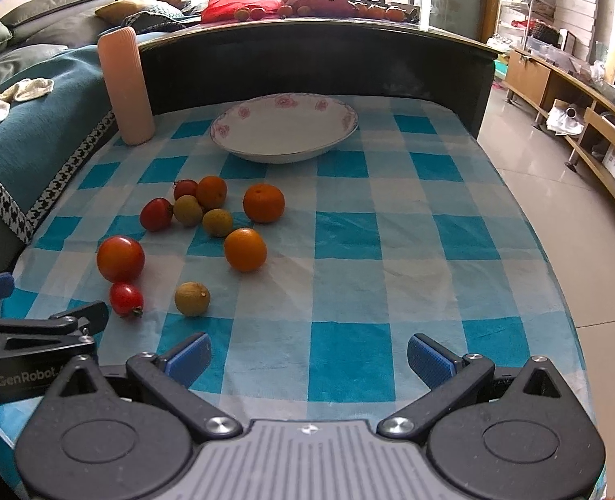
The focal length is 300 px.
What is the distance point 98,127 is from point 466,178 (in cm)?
53.4

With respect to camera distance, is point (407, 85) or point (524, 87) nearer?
point (407, 85)

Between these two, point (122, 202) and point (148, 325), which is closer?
point (148, 325)

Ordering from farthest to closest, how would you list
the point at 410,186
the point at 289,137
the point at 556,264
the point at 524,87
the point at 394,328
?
the point at 524,87 → the point at 556,264 → the point at 289,137 → the point at 410,186 → the point at 394,328

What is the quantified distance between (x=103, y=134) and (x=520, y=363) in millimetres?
605

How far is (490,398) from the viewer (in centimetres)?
7.3

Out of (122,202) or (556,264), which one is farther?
(556,264)

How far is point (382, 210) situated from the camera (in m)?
0.274

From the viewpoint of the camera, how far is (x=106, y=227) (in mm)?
273

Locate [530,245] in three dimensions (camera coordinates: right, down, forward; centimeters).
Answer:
(21.8, -0.8, 23.7)

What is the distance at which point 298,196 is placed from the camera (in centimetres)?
29.1

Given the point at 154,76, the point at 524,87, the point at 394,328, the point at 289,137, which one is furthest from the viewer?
the point at 524,87

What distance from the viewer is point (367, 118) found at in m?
0.402

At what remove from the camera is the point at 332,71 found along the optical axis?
0.411m

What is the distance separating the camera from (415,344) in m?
0.117

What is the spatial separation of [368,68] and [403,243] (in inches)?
12.54

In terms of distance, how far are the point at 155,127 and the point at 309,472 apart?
1.720 feet

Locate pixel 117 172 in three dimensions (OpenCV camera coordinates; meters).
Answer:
(-0.256, -0.108, 0.342)

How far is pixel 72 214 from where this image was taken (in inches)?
11.36

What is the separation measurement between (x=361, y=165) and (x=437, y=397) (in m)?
0.294

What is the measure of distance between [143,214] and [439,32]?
20.54 inches

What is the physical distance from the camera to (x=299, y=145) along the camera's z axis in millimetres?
344

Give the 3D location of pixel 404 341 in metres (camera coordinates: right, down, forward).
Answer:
(0.065, 0.061, 0.189)
